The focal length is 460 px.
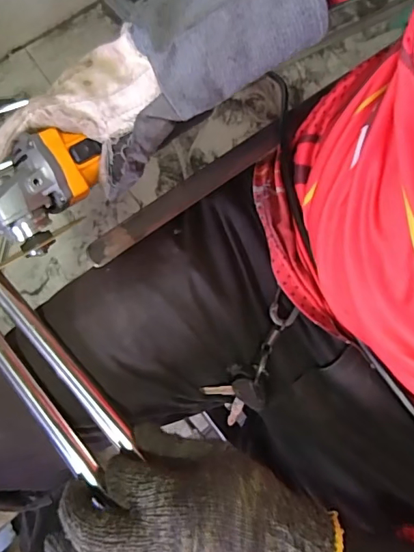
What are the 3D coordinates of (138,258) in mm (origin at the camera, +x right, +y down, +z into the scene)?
(-61, -16, 389)

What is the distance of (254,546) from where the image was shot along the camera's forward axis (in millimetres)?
295

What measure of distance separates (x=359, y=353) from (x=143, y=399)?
0.169m

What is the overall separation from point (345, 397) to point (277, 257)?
0.118 m

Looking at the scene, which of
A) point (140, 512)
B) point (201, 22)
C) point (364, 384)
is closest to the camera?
point (140, 512)

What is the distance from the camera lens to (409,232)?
0.959 feet

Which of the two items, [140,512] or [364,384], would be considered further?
[364,384]

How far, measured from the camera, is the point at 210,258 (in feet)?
1.302

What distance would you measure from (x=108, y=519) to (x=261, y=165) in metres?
0.318

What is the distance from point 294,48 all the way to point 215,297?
0.214m

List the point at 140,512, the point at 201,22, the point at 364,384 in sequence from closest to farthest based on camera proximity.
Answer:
1. the point at 140,512
2. the point at 201,22
3. the point at 364,384

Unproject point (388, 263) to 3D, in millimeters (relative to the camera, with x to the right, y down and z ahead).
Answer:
(106, -9, 310)

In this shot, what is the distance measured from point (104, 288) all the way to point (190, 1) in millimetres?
244

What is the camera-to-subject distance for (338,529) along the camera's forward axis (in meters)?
0.314

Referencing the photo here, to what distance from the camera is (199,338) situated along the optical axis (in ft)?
1.265

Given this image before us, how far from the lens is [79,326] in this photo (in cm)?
36.8

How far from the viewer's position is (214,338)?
39.1 centimetres

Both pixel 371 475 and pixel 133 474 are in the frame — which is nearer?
pixel 133 474

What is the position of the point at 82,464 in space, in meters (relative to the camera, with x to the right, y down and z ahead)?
(-0.095, 0.139, 0.342)

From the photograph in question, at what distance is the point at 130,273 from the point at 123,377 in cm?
8.4

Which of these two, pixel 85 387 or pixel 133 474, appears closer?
pixel 133 474

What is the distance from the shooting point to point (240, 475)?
0.315 m

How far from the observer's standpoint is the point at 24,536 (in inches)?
26.61
